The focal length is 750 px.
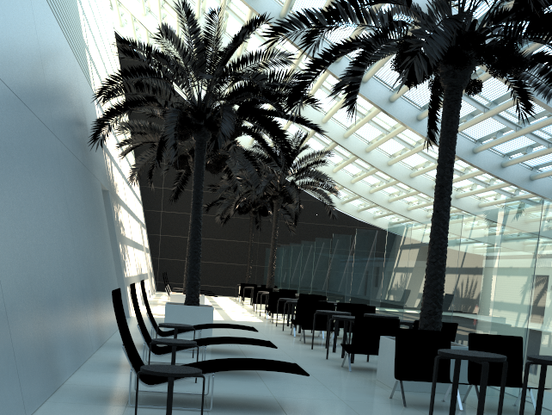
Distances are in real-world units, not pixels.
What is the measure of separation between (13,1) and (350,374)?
6792 millimetres

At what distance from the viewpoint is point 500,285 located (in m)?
10.1

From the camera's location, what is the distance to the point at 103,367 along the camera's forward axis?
989 centimetres

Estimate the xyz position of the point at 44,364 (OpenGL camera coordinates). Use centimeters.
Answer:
(-238, -158, -745)

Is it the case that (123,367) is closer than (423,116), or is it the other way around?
(123,367)

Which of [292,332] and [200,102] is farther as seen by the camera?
[292,332]

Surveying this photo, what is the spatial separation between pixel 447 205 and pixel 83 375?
5.40 meters

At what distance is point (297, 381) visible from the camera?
995cm

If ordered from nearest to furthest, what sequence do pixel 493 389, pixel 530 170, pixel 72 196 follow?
pixel 493 389
pixel 72 196
pixel 530 170

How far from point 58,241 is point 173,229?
3058 centimetres

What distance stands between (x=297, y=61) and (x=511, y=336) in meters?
16.5

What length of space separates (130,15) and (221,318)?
756 inches

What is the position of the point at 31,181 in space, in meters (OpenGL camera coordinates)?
(-2.81, 0.30, -8.74)

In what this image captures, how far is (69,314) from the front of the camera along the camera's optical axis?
9.62 m

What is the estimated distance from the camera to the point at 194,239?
52.0ft

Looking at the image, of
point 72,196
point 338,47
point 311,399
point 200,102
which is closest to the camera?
point 311,399

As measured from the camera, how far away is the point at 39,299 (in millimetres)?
7896

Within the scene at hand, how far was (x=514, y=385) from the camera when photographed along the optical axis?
30.2 ft

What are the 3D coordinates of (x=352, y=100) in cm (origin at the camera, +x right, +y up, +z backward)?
(90, 123, -945)

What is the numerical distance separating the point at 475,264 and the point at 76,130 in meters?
7.69

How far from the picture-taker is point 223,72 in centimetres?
1622

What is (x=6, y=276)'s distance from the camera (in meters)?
6.58

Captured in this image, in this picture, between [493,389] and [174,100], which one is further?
[174,100]
